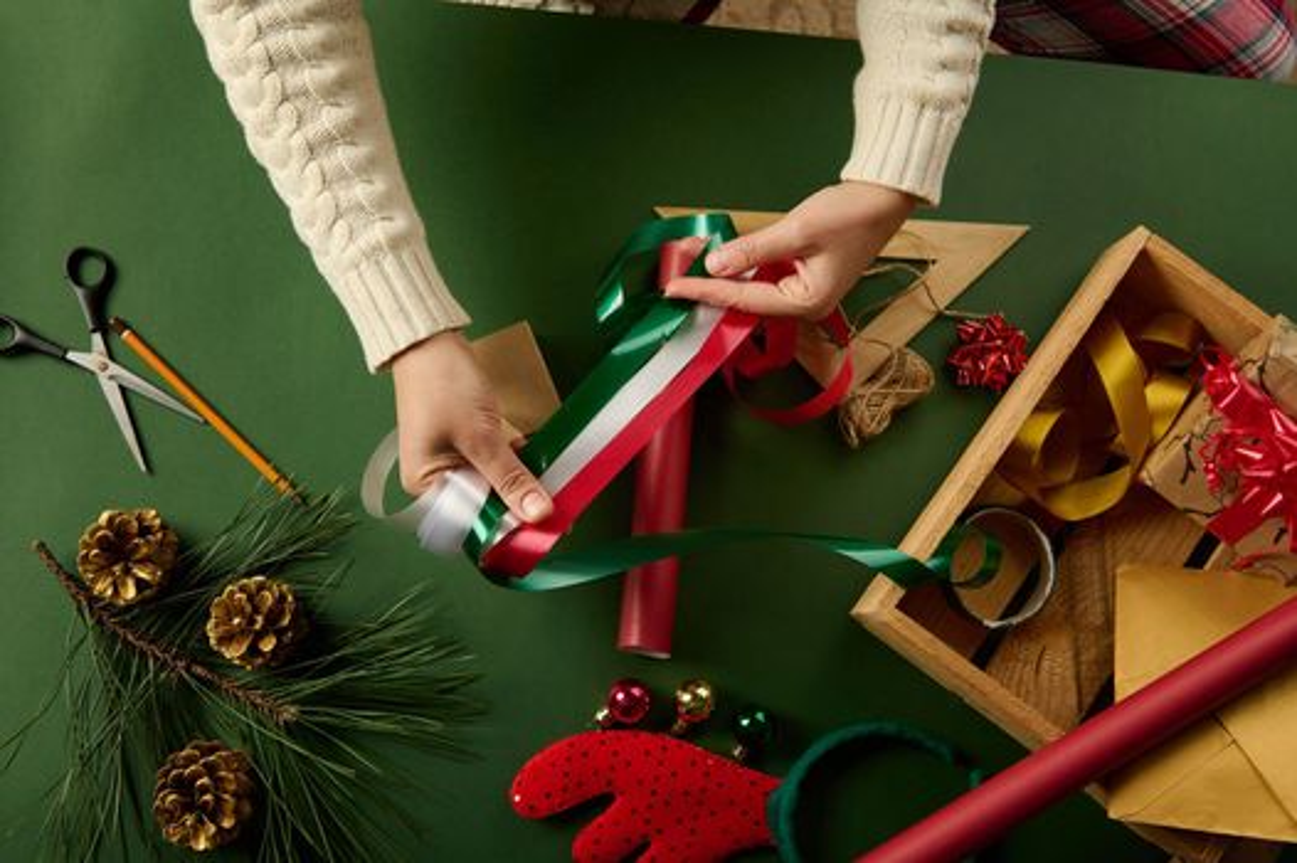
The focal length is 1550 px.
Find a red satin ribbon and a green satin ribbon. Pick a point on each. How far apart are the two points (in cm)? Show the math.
Red satin ribbon: pixel (669, 403), depth: about 97.8 cm
Green satin ribbon: pixel (612, 376), depth: about 98.4 cm
Difference in the image plane: about 4.0 cm
Depth difference = 98.4 - 97.8 = 0.6 cm
Distance = sqrt(difference in the image plane^2 + depth difference^2) = sqrt(4.0^2 + 0.6^2) = 4.0 cm
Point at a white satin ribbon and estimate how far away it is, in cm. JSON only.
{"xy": [472, 486], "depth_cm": 94.6}
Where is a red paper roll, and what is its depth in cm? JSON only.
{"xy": [657, 506], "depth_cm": 104.6}
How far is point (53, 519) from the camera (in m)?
1.033
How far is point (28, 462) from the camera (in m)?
1.034
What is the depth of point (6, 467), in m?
1.033
